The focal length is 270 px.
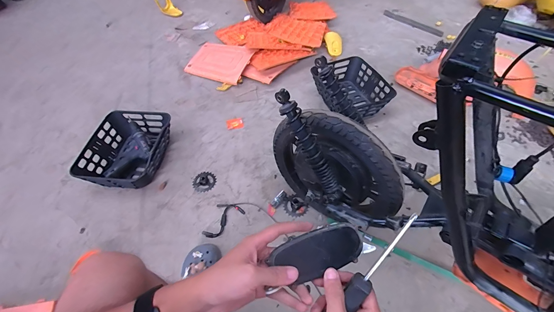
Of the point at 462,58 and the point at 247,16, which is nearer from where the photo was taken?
the point at 462,58

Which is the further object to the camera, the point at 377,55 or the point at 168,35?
the point at 168,35

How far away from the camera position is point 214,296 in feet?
0.96

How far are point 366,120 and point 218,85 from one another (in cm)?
75.4

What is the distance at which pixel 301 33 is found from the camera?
1.50 m

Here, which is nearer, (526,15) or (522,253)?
(522,253)

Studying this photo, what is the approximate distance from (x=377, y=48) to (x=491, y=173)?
4.054ft

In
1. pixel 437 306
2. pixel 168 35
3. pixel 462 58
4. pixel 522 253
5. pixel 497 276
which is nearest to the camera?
pixel 462 58

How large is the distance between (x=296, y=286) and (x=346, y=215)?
32.9 cm

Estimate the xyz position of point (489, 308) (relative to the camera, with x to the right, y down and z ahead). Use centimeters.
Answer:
(58.0, 41.4, 72.5)

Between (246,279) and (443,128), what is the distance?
1.053ft

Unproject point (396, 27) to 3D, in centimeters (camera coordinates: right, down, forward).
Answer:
(78.2, -84.5, 174.7)

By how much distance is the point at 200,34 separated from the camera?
177.5 centimetres

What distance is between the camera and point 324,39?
5.021 feet

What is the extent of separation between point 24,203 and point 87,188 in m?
0.20

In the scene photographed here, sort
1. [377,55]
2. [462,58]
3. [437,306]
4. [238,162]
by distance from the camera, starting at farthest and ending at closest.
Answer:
[377,55], [238,162], [437,306], [462,58]

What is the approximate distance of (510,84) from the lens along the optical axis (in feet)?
3.88

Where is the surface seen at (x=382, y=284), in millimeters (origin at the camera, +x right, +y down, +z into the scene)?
(333, 405, 836)

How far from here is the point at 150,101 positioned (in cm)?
130.7

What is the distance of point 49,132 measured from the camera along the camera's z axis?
3.664 ft

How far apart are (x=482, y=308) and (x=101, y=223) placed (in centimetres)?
117.0

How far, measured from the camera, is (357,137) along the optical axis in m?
0.60

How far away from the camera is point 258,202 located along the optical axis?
95.3cm
